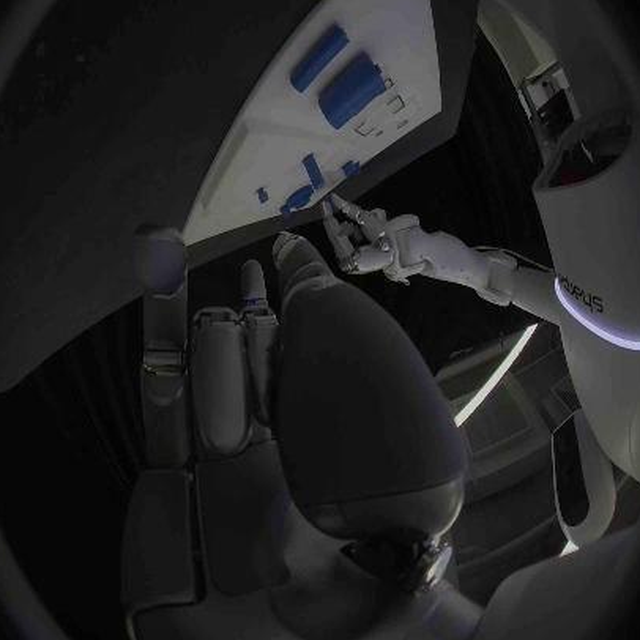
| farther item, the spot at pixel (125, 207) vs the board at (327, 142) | board at (327, 142) |
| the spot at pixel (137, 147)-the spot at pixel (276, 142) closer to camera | spot at pixel (137, 147) |
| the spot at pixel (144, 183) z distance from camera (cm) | 12.7 |
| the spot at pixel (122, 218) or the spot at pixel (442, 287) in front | spot at pixel (122, 218) |
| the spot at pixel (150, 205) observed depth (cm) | 15.7 |
